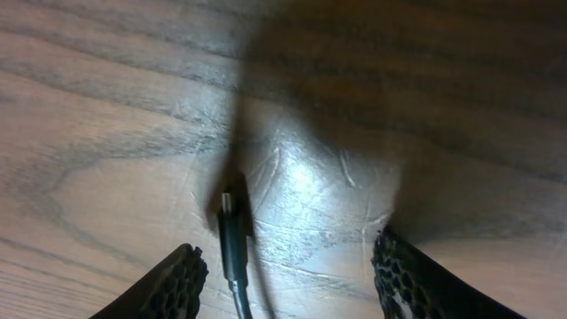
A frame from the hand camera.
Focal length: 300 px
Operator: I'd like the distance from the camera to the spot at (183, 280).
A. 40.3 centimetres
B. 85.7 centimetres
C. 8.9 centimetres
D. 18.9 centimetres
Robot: C
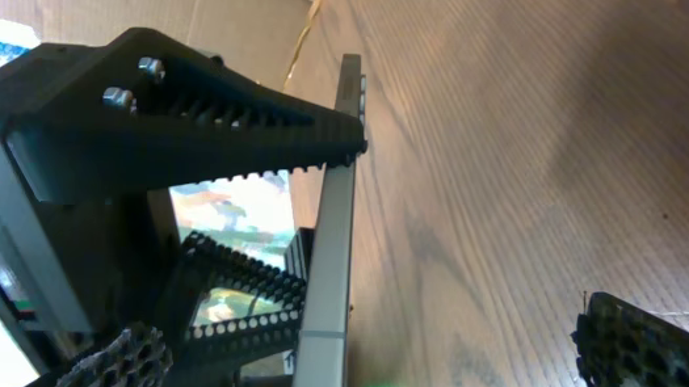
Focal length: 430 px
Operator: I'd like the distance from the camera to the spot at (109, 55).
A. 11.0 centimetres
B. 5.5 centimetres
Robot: A
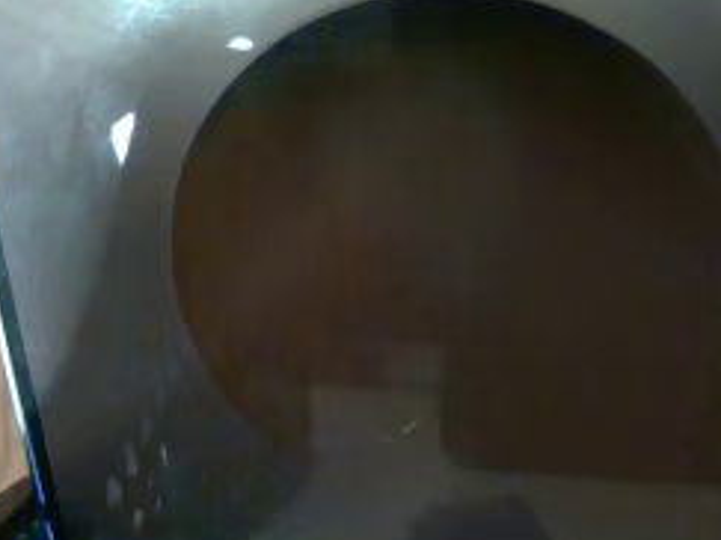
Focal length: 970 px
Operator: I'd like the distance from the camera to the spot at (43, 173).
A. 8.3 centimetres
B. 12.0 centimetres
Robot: A
